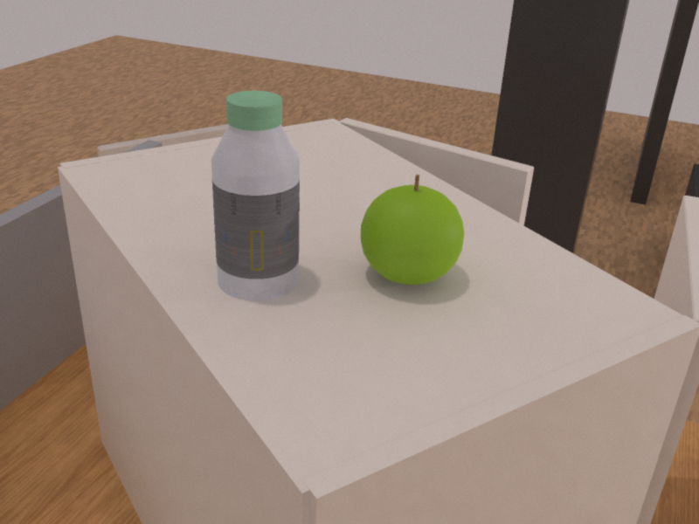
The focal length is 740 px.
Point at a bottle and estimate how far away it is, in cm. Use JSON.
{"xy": [256, 200], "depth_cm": 40.6}
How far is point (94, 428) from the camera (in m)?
0.760
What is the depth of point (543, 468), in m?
0.405
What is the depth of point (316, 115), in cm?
451.6
